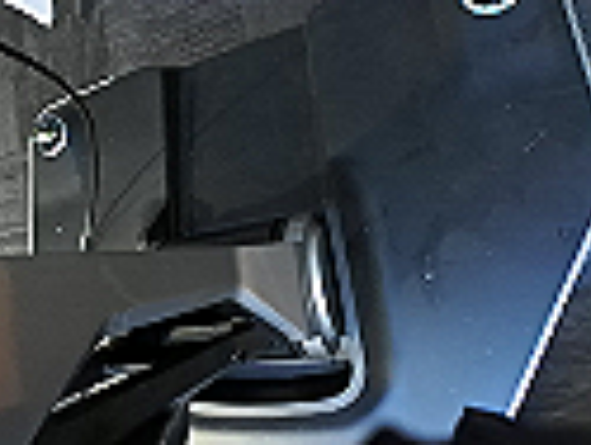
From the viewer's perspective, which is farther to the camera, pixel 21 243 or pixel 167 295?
pixel 21 243

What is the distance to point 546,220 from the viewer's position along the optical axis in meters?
0.36

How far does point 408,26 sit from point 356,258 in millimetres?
236

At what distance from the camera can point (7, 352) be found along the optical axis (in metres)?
0.10

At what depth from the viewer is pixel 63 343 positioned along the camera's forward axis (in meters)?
0.12

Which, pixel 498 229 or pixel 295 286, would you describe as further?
pixel 498 229

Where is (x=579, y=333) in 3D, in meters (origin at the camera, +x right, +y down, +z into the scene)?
(0.374, 0.148, 0.585)

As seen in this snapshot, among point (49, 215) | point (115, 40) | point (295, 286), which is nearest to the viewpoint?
point (295, 286)

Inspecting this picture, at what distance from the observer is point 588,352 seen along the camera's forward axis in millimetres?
584

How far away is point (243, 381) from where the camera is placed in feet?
1.46

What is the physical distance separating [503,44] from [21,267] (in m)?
0.42

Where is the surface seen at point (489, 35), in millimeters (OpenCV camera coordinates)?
(176, -171, 398)

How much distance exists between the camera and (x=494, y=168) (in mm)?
381

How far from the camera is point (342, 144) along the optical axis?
424mm

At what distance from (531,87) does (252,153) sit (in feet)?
0.91

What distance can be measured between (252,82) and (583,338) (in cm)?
54.8

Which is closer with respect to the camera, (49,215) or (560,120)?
(560,120)

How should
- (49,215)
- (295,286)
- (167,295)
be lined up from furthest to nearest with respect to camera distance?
(49,215) > (295,286) > (167,295)

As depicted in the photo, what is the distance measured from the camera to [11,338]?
0.351ft

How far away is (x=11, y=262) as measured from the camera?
0.366 ft

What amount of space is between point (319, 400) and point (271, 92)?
345 millimetres

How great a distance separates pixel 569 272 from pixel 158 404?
33.2 cm

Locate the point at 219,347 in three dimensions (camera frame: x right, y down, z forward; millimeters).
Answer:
(-44, 72, 233)
